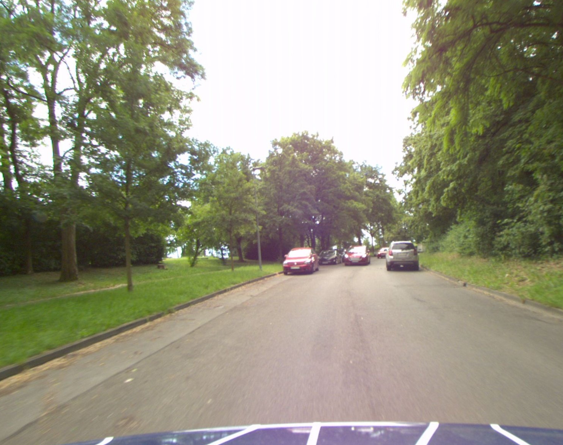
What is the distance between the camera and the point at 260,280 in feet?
56.5

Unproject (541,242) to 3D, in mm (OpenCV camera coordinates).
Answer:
(9042, 686, 11101)

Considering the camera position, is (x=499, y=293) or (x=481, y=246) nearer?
(x=499, y=293)

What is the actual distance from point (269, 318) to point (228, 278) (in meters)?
7.51

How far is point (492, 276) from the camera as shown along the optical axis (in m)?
10.5

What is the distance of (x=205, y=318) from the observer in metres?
8.63

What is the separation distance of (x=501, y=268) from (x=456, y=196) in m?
3.77

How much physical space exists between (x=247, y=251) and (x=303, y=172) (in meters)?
19.8

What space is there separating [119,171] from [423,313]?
9.45m

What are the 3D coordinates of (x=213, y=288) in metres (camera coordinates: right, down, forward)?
(-2.42, 2.45, 13.00)

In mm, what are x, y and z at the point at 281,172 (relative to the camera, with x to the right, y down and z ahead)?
(195, -4004, 28904)

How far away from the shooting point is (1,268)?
1682 centimetres

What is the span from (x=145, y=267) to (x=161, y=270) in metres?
1.26

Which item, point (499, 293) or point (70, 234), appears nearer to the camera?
point (499, 293)

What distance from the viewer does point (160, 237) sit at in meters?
28.6

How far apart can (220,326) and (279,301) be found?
3320mm

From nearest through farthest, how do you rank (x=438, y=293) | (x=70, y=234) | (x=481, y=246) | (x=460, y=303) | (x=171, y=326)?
1. (x=171, y=326)
2. (x=460, y=303)
3. (x=438, y=293)
4. (x=481, y=246)
5. (x=70, y=234)

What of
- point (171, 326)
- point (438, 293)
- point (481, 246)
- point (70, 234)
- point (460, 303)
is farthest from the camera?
point (70, 234)

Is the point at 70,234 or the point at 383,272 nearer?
the point at 70,234

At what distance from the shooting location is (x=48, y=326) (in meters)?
6.88

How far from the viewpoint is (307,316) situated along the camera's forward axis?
811 cm

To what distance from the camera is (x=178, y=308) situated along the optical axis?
946 centimetres

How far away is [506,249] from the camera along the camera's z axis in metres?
12.9
